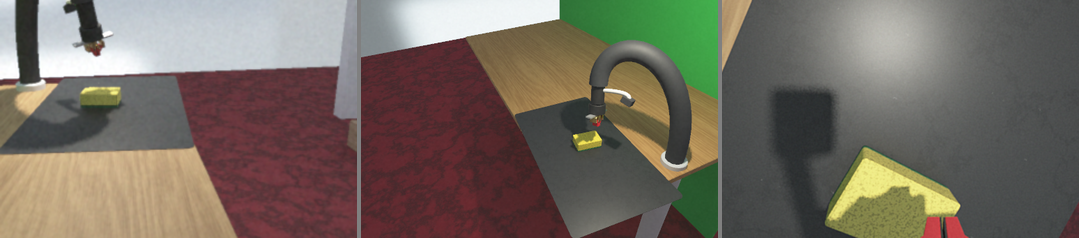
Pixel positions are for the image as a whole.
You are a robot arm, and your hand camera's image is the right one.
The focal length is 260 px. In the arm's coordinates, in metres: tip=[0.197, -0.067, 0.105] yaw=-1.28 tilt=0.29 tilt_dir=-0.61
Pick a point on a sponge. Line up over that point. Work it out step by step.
Sponge: at (886, 199)
Spot straight below the gripper: (902, 152)
Offset right in the image ≈ -0.020 m
Offset up in the image ≈ -0.028 m
Image right, in the arm's axes = (cos(yaw), sin(yaw)) = (cos(-1.28), sin(-1.28)) = (0.287, -0.958)
Image up, in the arm's axes = (-sin(yaw), cos(yaw)) = (0.958, 0.287)
Move = offset right × image right + offset up × image up = -0.020 × (0.287, -0.958) + (-0.028) × (0.958, 0.287) = (-0.033, 0.011) m
Target = tip + move = (0.197, -0.067) + (-0.033, 0.011) = (0.164, -0.056) m
Distance to move = √((-0.033)² + 0.011²) = 0.035 m
Lined up before the move (within 0.02 m)? 0.035 ≥ 0.02, so no
